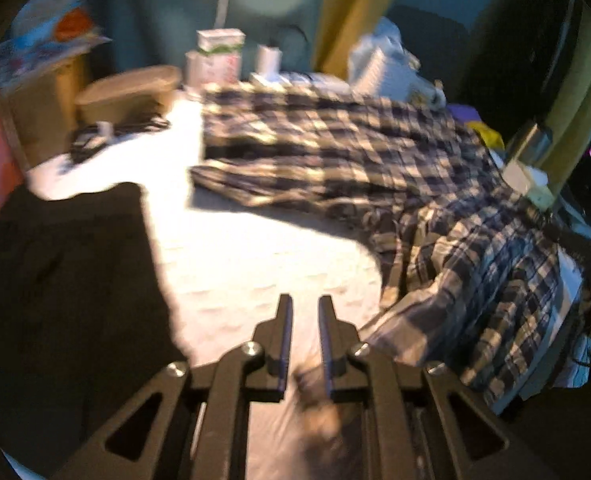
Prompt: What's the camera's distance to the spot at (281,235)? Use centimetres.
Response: Maybe 20.1 centimeters.

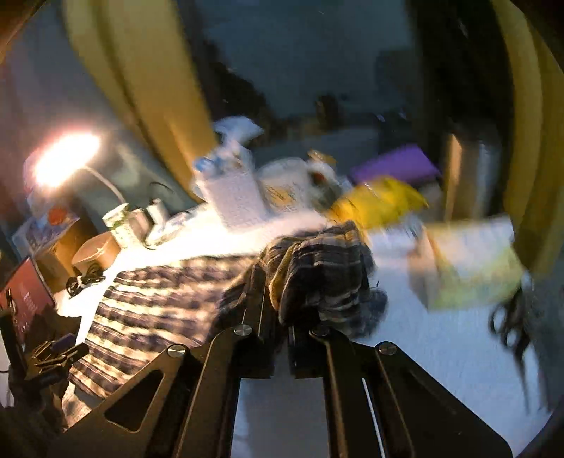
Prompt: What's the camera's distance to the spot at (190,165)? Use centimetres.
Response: Maybe 42.0 centimeters.

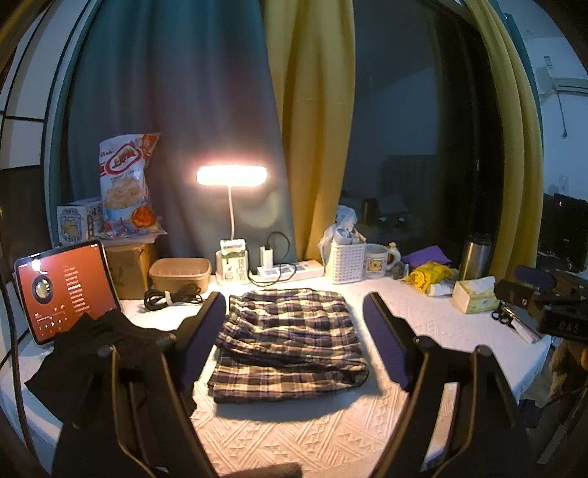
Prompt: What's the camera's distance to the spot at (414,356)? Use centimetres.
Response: Maybe 6.5 centimeters.

